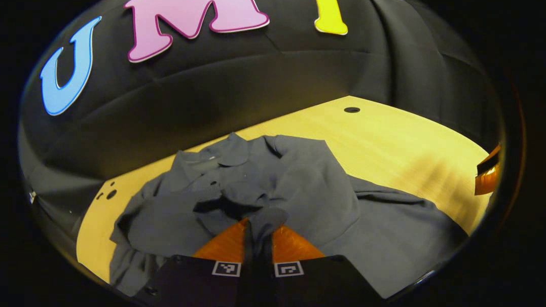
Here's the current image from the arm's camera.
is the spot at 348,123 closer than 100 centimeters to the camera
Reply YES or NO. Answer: YES
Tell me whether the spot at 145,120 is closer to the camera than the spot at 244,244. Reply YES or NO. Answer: NO
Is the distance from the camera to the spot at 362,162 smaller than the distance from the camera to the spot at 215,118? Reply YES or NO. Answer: YES
